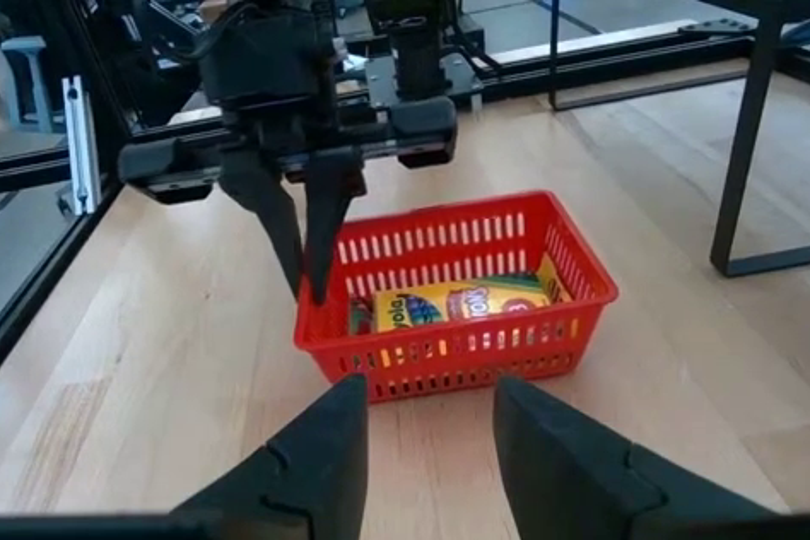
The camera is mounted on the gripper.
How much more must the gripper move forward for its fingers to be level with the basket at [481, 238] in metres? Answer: Something like 0.245 metres.
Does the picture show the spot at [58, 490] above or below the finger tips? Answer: The spot at [58, 490] appears below the finger tips in the picture.
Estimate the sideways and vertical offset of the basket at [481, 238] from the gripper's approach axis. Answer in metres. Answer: Move 0.049 metres to the right and 0.028 metres down.
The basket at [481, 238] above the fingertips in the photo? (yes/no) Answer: Yes.
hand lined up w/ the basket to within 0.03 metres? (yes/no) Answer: no
